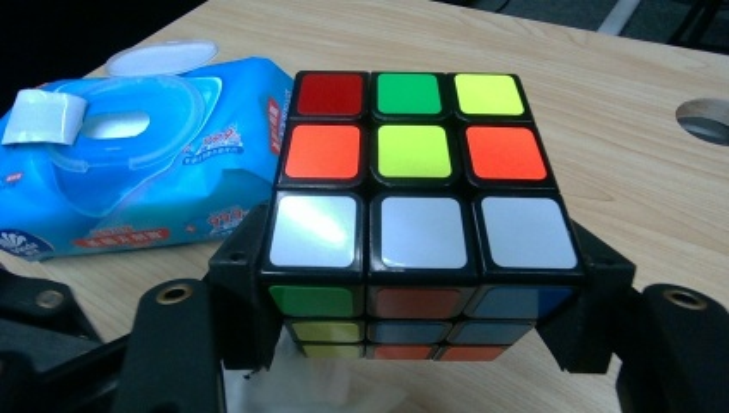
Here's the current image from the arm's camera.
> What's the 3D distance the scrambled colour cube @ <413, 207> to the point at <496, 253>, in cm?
roughly 1.8 centimetres
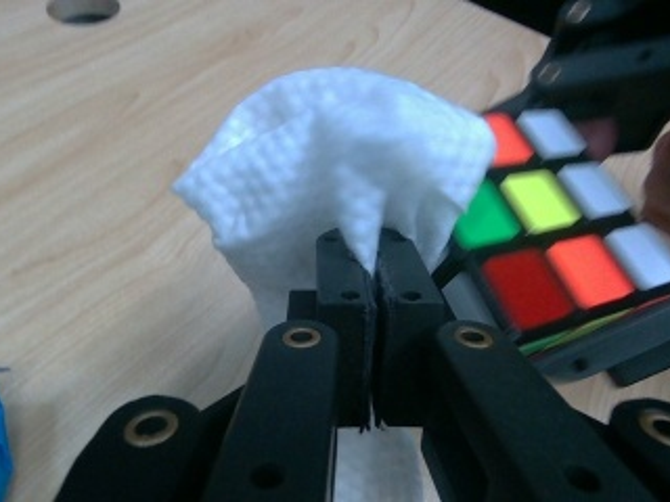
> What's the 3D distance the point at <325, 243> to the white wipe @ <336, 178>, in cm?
roughly 1.4 centimetres
